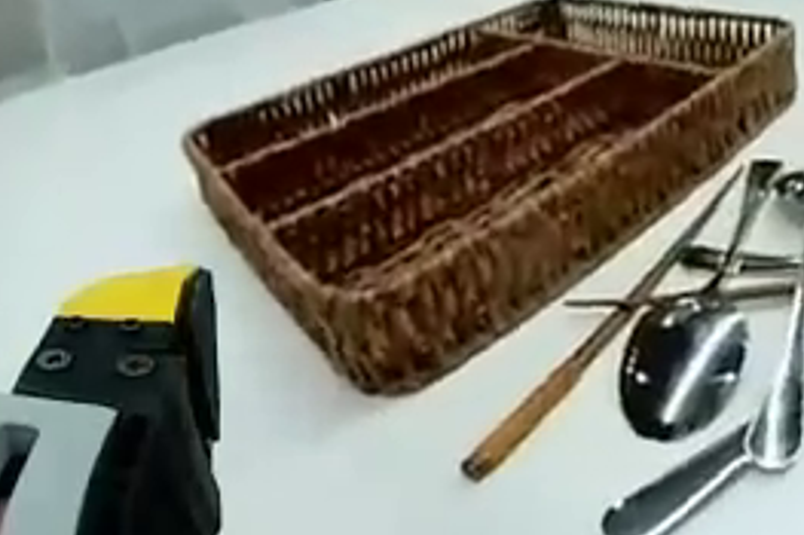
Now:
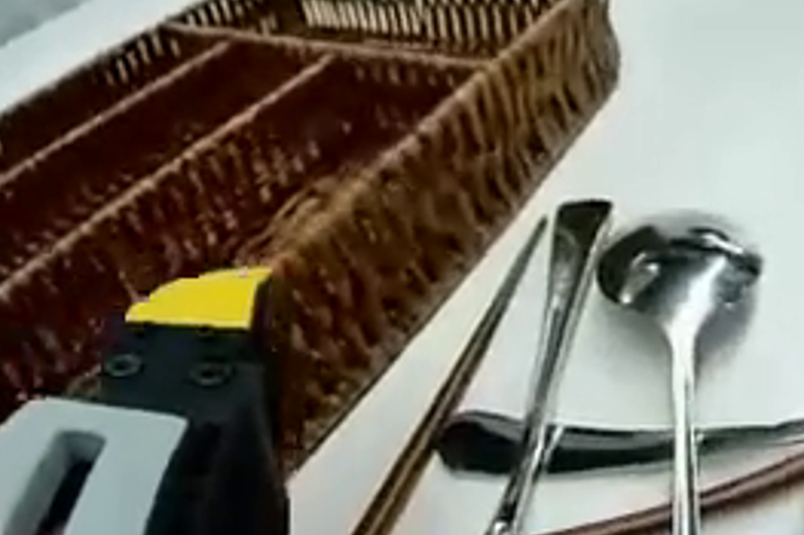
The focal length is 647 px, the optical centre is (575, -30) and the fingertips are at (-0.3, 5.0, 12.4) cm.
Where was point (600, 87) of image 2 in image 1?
[783, 103]
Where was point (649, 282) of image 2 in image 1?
[801, 190]
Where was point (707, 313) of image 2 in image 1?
out of view
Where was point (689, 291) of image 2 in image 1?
out of view
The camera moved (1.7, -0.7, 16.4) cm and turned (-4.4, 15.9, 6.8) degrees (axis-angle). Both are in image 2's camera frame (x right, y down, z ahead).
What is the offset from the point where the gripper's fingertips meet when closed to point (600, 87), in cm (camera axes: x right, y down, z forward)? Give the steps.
In image 1: (783, 103)
Lens distortion: too large to triangulate
Depth: about 27.3 cm
Right of the camera = (x - centre x) * depth / focal length = (600 - 575) * 27.3 / 647 = 1.1 cm
Down from the camera = (y - centre y) * depth / focal length = (87 - (-30)) * 27.3 / 647 = 4.9 cm
From the fingertips = (right, down, depth) - fingertips = (1.1, 4.9, 27.3) - (-0.3, 5.0, 12.4) = (1.4, -0.1, 14.9) cm
If I closed now, would that point be between the fingertips? no
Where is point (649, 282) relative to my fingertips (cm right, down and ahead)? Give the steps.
In image 1: (801, 190)
Lens distortion: large, but it mostly cancels out here
Corrected for the turn = (801, 190) rotated by (4.4, -15.9, -6.8) degrees = (630, 109)
Parallax in y = 109 - 282 = -173 px
Pixels from centre = 109 - (-30) = 139 px
Depth = (focal length * move down - pixels from centre * move ahead) / parallax = (647 * (-0.7) - 139 * 16.4) / (-173) = (-452.9 - 2279.6) / (-173) = -2732.5 / (-173) = 15.8 cm
Right of the camera: about 2.0 cm
Down from the camera: about 8.4 cm
From the fingertips = (right, down, depth) - fingertips = (2.0, 8.4, 15.8) - (-0.3, 5.0, 12.4) = (2.3, 3.4, 3.4) cm
If I closed now, would that point be between the fingertips? no
